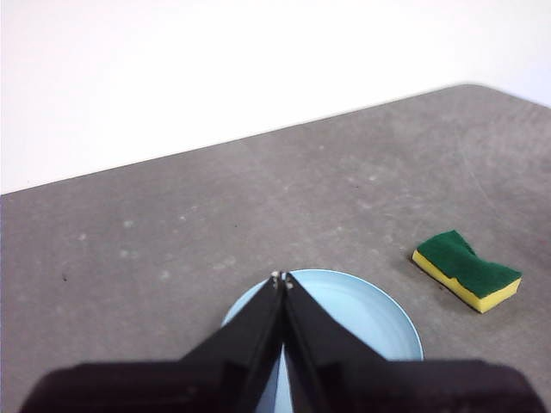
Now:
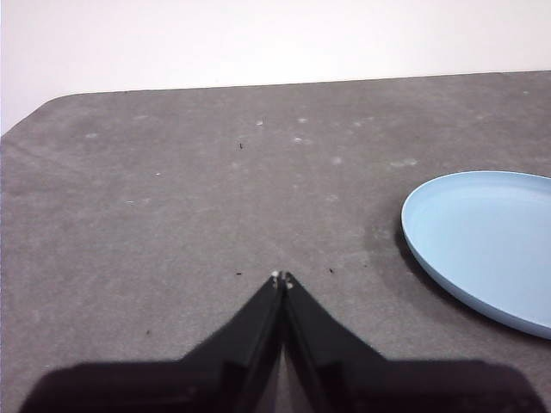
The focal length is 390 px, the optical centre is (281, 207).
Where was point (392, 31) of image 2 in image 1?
[201, 106]
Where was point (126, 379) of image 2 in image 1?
on the gripper
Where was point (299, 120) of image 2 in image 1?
[124, 224]
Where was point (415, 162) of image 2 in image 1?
[234, 259]
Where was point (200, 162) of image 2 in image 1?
[22, 314]
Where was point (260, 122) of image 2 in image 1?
[83, 236]
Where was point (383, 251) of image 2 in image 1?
hidden
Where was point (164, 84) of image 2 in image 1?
out of view
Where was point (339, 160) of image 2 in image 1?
[167, 274]
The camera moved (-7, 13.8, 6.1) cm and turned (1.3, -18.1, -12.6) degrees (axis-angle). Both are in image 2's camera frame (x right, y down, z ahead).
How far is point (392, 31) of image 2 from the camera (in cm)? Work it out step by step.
Same point in image 1: (201, 106)
Lens distortion: small
Without the rotation = (201, 106) rotated by (-1.3, 18.1, 12.6) degrees = (347, 115)
Parallax in y = 115 − 31 = 84 px
Pixels from centre = 115 − 207 = -92 px
Depth = (focal length × move down − pixels from centre × move ahead) ÷ parallax = (390 × 13.8 − (-92) × 6.1) ÷ 84 = (5382 − (-561.2)) ÷ 84 = 5943.2 ÷ 84 = 70.8 cm
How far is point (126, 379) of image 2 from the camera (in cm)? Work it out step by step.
Same point in image 1: it moves with the camera, so can't triangulate
Estimated depth ≈ 5.4 cm
